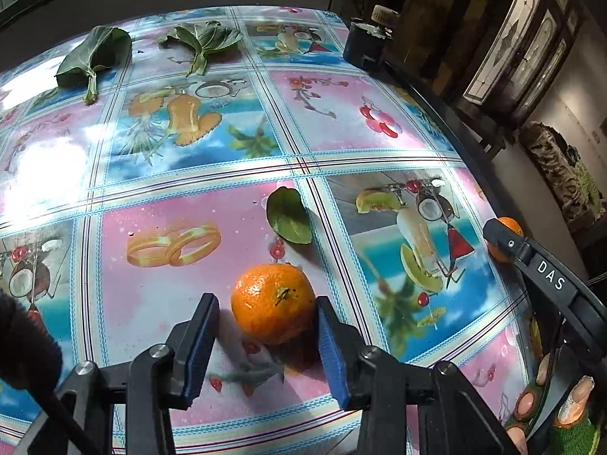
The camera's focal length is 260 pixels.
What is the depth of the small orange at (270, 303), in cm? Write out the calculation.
Actual size ≈ 3.6 cm
Edges: (236, 322), (309, 283)
Apparent size = √((309 − 236)² + (322 − 283)²) = 83 px
Depth = focal length × actual size / apparent size = 260 × 3.6 / 83 = 11.3 cm
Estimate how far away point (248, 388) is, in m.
0.110
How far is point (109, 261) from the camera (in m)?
0.130
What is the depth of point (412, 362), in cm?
12.0
